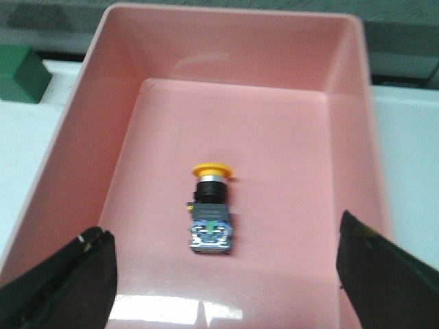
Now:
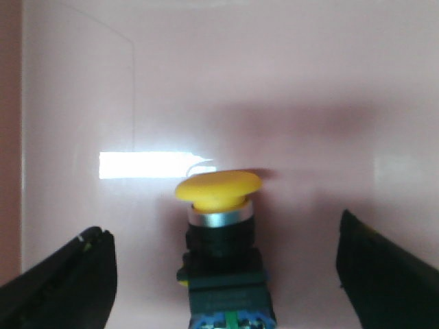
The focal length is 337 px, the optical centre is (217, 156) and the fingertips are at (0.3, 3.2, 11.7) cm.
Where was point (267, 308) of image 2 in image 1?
[228, 222]
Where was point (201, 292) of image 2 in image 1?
[198, 209]
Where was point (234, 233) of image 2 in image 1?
[217, 186]
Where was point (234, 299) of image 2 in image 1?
[213, 214]
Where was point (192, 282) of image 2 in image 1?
[195, 205]
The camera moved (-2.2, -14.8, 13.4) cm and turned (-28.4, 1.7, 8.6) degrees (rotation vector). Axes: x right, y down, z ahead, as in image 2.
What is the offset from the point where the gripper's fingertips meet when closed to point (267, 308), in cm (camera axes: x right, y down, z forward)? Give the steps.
In image 1: (228, 222)
Lens distortion: small
Without the rotation = (228, 222) rotated by (28.4, -1.7, -8.6) degrees = (215, 50)
Disparity in y = 50 - 308 = -258 px
Pixels from centre = 50 - 156 = -106 px
Depth = (focal length * move down - pixels from centre * move ahead) / disparity = (337 * (-14.8) - (-106) * 13.4) / (-258) = (-4987.6 - (-1420.4)) / (-258) = -3567.2 / (-258) = 13.8 cm
Right of the camera = (x - centre x) * depth / focal length = (267 - 217) * 13.8 / 337 = 2.0 cm
Down from the camera = (y - centre y) * depth / focal length = (308 - 156) * 13.8 / 337 = 6.2 cm
Offset = (right, down, depth) - fingertips = (2.0, 6.2, 13.8) - (0.3, 3.2, 11.7) = (1.7, 3.0, 2.1) cm
Between the fingers? no
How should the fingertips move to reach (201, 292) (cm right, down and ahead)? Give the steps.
In image 1: (198, 209)
Lens distortion: small
Without the rotation = (198, 209) rotated by (28.4, -1.7, -8.6) degrees = (182, 41)
Disparity in y = 41 - 292 = -251 px
Pixels from centre = 41 - 156 = -115 px
Depth = (focal length * move down - pixels from centre * move ahead) / disparity = (337 * (-14.8) - (-115) * 13.4) / (-251) = (-4987.6 - (-1541)) / (-251) = -3446.6 / (-251) = 13.7 cm
Right of the camera = (x - centre x) * depth / focal length = (201 - 217) * 13.7 / 337 = -0.7 cm
Down from the camera = (y - centre y) * depth / focal length = (292 - 156) * 13.7 / 337 = 5.5 cm
Offset = (right, down, depth) - fingertips = (-0.7, 5.5, 13.7) - (0.3, 3.2, 11.7) = (-1.0, 2.3, 2.0) cm
Between the fingers? no
